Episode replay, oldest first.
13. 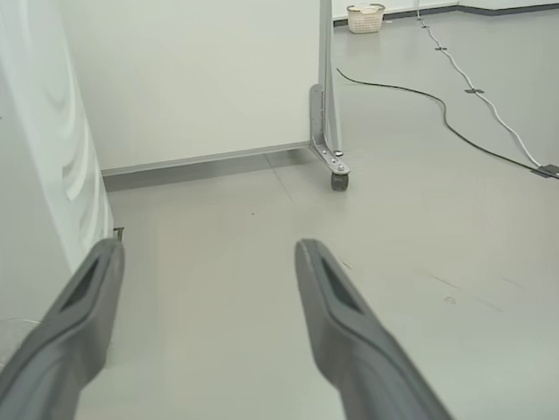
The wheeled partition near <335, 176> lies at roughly 1.230 m from the camera.
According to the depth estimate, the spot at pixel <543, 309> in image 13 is 0.841 m from the camera.
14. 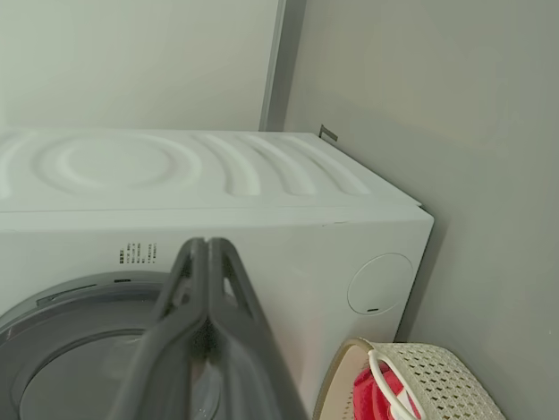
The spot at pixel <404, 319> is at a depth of 0.745 m.
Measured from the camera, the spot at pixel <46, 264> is 0.498 m away.
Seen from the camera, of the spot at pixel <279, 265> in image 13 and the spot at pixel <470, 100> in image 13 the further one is the spot at pixel <470, 100> in image 13.
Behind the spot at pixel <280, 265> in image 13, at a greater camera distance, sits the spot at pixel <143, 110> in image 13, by 0.199 m.
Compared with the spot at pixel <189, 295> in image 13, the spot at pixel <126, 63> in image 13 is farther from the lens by 0.217 m.
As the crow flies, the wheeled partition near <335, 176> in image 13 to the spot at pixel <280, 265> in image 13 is 0.363 m.
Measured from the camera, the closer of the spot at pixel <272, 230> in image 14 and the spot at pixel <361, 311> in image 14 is the spot at pixel <272, 230> in image 14.
